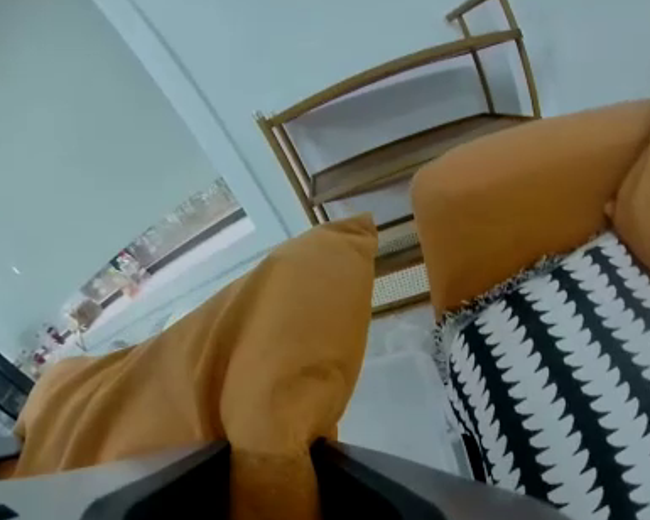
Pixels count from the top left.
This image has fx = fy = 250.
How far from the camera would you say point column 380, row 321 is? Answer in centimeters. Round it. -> 85
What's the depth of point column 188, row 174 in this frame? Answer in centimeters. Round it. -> 97
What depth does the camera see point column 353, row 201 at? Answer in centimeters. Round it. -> 96
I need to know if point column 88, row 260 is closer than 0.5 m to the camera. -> No.
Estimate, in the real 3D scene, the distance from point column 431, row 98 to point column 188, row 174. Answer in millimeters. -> 946
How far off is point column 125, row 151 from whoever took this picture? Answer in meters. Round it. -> 0.87
